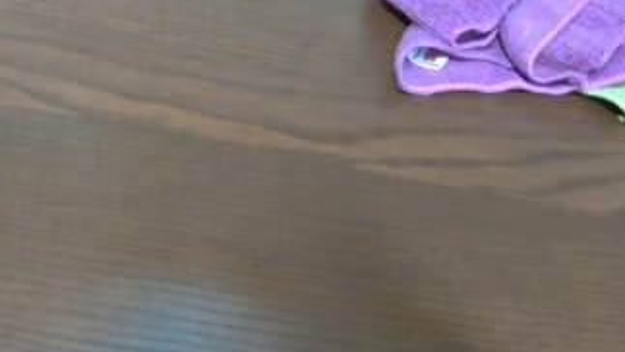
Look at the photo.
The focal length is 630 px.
Compute the depth of point 289,329 in camera coordinates. -> Roughly 0.25 m.
Which of the two, point 128,238 or point 235,138, is further from the camera? -> Point 235,138.
Distance, point 418,291 to point 453,246? -> Roughly 0.03 m.
Where along the depth axis is point 538,331, counting from the camera? -> Roughly 0.28 m.
Measure how far point 128,238 and point 289,329 are from each other. -> Roughly 0.08 m.
Can you tell if point 418,291 is closer to the camera than point 60,76? -> Yes.
